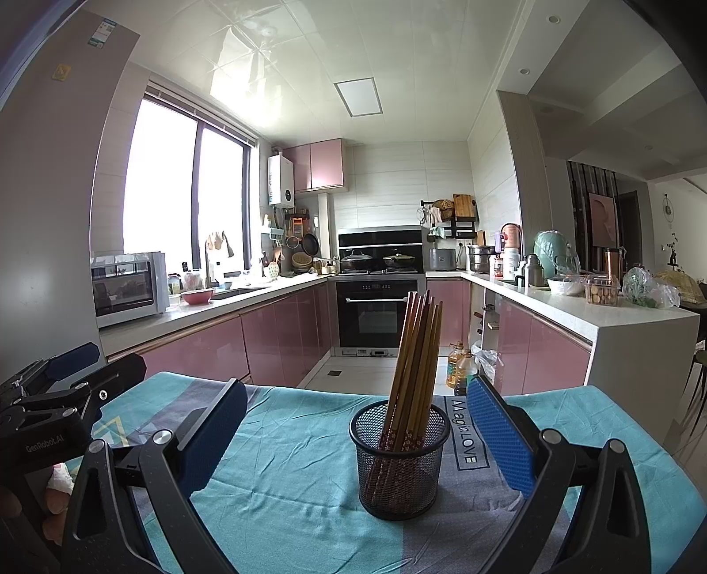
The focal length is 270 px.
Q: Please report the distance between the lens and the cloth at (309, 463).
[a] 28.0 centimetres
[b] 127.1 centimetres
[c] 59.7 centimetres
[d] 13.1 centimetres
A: [a] 28.0 centimetres
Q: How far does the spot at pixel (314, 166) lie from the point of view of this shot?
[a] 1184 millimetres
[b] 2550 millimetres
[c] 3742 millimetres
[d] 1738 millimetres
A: [b] 2550 millimetres
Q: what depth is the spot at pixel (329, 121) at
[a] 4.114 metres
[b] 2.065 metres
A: [b] 2.065 metres
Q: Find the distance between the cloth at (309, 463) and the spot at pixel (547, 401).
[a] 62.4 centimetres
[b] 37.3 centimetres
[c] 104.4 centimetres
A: [b] 37.3 centimetres
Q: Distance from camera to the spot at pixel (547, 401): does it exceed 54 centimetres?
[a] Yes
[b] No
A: [b] No
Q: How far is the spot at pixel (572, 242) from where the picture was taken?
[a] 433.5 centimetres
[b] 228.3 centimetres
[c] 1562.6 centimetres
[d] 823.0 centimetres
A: [b] 228.3 centimetres
